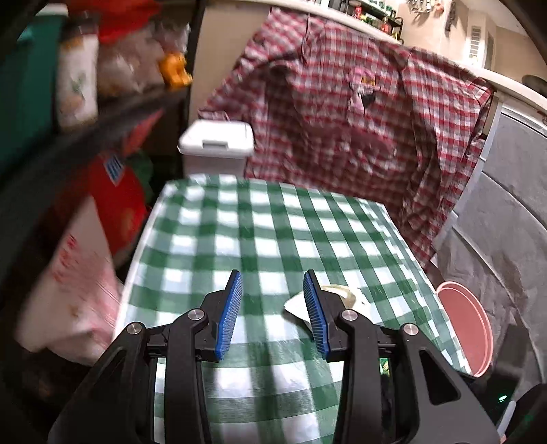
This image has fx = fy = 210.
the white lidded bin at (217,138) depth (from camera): 0.489 meters
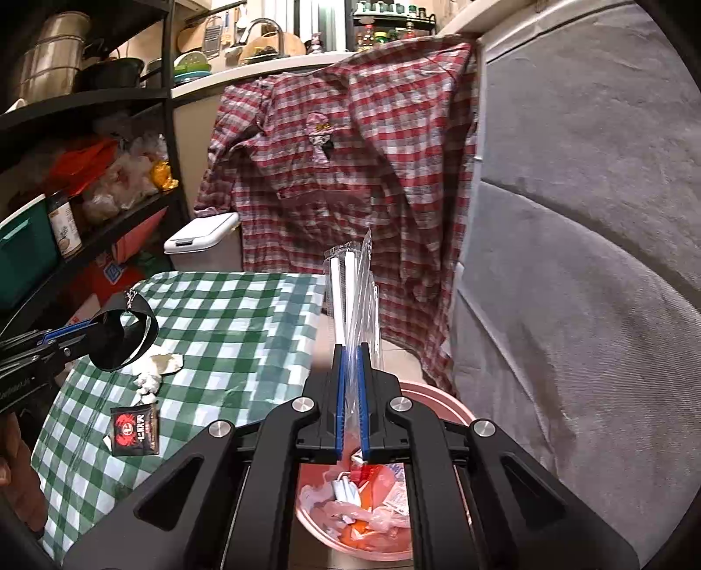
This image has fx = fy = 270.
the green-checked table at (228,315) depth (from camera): 0.434 meters
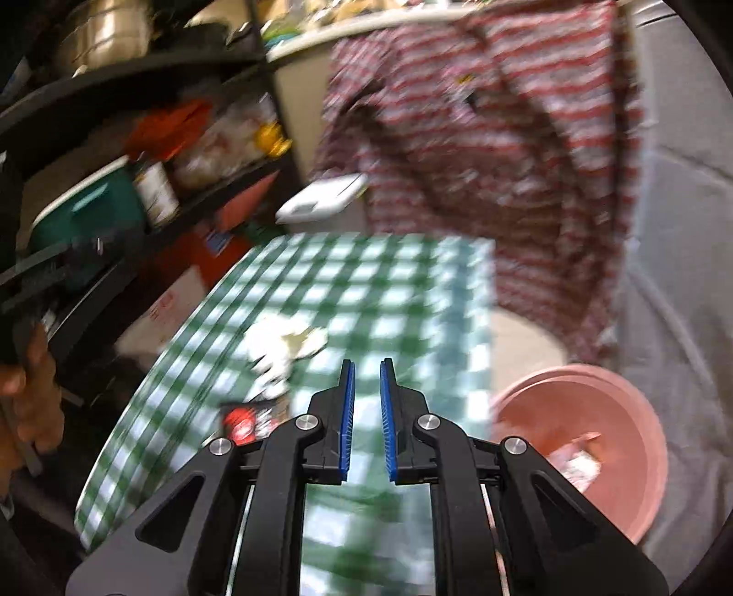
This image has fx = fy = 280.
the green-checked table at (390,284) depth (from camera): 0.399 meters
